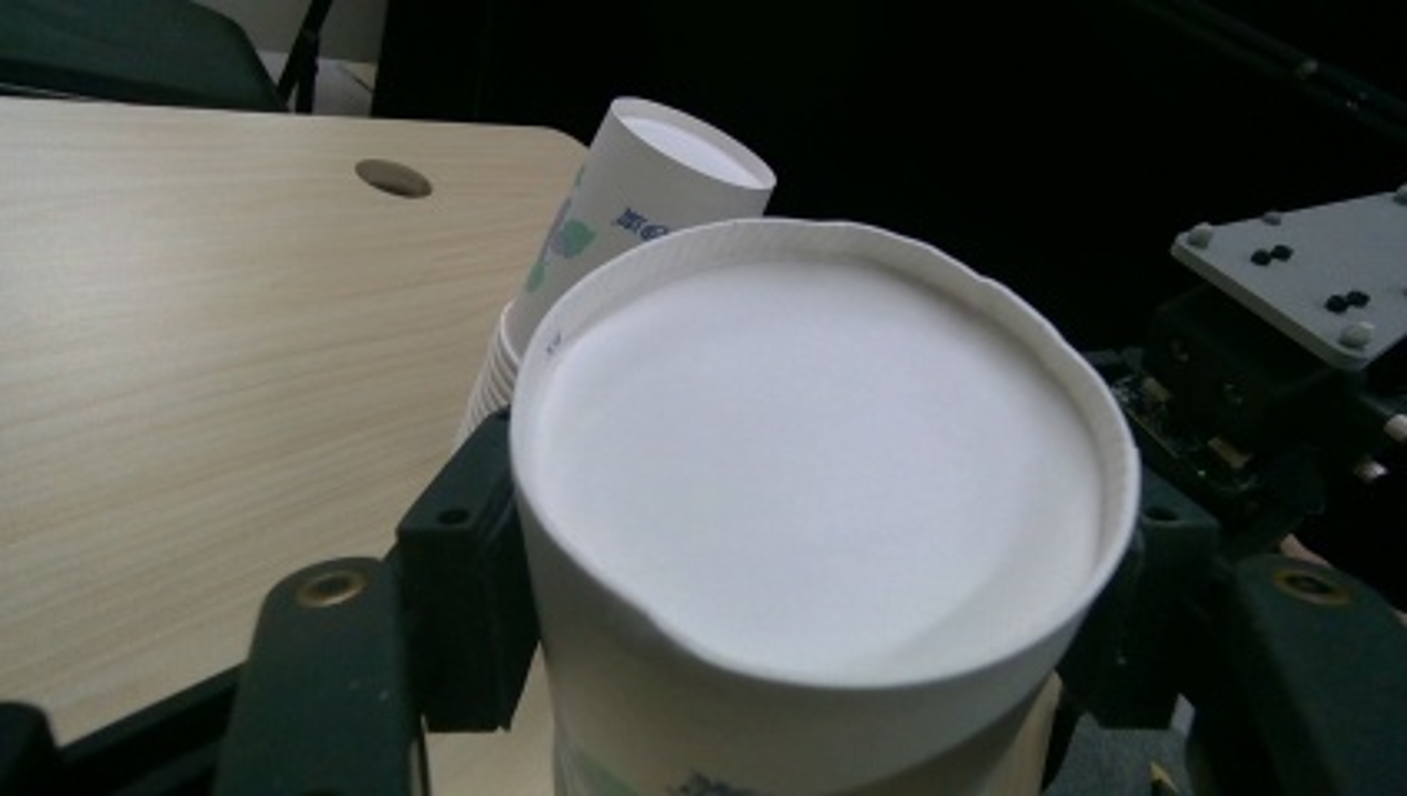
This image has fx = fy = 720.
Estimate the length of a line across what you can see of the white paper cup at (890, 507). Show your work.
True span ≈ 5.7 cm
Opposite edges: (522, 507), (1133, 507)
Span in pixels = 1133 - 522 = 611 px
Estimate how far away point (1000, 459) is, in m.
0.075
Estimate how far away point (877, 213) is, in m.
1.079
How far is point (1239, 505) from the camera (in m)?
0.198
